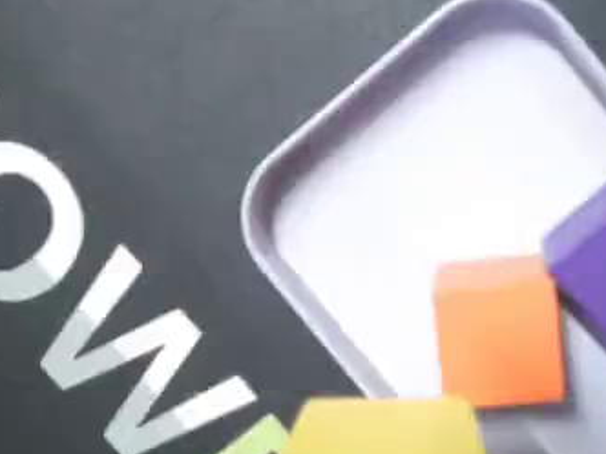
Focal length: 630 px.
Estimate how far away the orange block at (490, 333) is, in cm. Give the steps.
Real span ≈ 2.5 cm
Endpoints: (439, 338), (559, 328)
Span in pixels = √((559 − 439)² + (338 − 328)²) = 120 px
Depth = focal length × real span ÷ span in pixels = 630 × 2.5 ÷ 120 = 13.1 cm
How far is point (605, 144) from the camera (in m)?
0.150
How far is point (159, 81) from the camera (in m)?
0.158
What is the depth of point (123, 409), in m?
0.172
